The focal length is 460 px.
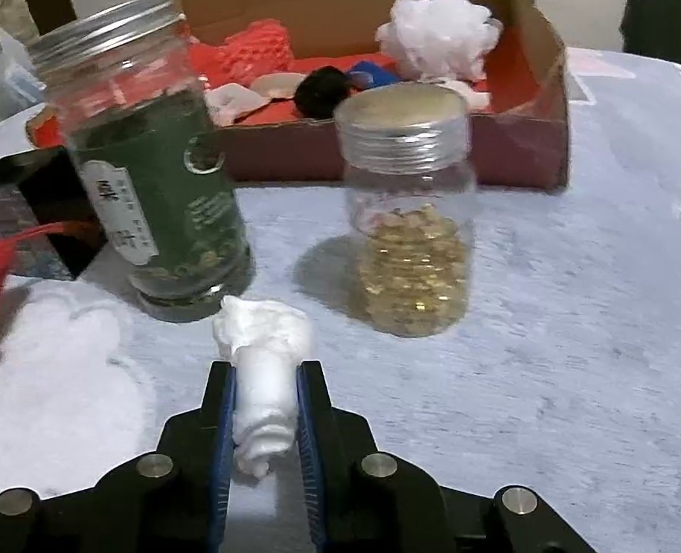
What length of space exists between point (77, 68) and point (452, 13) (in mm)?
288

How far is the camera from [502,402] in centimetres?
13.5

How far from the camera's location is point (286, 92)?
0.343 metres

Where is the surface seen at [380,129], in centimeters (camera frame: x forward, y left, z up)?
(12.0, -1.2, 3.9)

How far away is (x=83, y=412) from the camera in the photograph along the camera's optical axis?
152mm

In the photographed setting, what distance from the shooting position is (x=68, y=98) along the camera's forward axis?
0.122m

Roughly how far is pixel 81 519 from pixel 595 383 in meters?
0.147

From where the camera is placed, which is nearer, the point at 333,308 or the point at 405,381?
the point at 405,381

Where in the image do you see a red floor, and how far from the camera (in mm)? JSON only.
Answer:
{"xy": [514, 75], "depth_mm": 302}

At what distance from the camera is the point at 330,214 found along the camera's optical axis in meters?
0.224

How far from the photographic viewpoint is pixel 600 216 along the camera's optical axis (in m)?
0.193

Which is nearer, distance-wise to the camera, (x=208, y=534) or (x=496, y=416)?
(x=208, y=534)

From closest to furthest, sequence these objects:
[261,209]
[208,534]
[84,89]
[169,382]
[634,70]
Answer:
[208,534]
[84,89]
[169,382]
[261,209]
[634,70]

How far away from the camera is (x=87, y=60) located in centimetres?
11.3

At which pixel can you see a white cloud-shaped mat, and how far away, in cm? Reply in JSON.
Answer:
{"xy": [56, 380], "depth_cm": 16.5}

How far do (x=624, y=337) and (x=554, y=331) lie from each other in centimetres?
2.8

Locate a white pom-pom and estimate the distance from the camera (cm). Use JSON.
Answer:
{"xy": [440, 31], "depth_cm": 30.3}

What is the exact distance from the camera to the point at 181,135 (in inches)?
5.65

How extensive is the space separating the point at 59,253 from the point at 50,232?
0.014 m

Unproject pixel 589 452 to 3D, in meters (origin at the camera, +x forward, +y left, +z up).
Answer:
(0.116, -0.076, -0.052)
